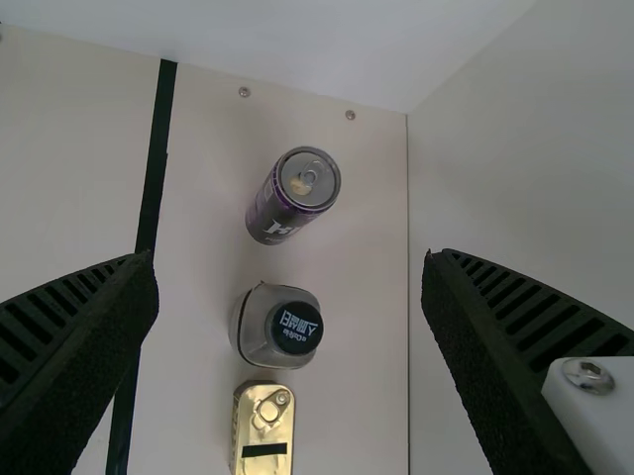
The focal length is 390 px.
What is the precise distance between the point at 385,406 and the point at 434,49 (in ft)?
1.32

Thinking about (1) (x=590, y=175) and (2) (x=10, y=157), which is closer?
(1) (x=590, y=175)

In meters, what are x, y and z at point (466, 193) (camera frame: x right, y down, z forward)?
(0.155, -0.046, 0.407)

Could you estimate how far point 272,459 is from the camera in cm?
36.0

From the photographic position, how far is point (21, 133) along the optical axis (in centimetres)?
38.5

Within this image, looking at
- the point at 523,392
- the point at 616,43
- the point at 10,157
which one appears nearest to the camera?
the point at 523,392

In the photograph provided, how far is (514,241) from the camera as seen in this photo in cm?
33.8

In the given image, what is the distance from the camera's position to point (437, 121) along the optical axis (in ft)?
1.54

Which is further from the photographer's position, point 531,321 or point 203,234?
point 203,234

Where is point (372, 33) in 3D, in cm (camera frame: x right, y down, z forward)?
(5.6, -20.9, 39.6)

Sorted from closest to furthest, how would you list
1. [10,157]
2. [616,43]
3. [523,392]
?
[523,392], [616,43], [10,157]

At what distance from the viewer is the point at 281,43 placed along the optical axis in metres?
0.41

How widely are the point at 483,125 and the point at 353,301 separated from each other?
23.9 centimetres

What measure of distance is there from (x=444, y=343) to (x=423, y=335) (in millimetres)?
376

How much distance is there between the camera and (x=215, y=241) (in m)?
0.42

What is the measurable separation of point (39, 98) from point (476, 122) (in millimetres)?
452

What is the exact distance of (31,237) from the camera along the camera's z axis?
0.37m

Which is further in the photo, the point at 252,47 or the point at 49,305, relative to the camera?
the point at 252,47

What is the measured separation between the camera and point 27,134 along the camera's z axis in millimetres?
386

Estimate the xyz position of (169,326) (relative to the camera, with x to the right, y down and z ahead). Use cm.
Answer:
(-15.0, 9.1, 39.5)

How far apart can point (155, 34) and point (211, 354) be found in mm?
343

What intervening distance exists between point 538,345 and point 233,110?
448 mm

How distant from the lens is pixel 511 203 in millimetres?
346
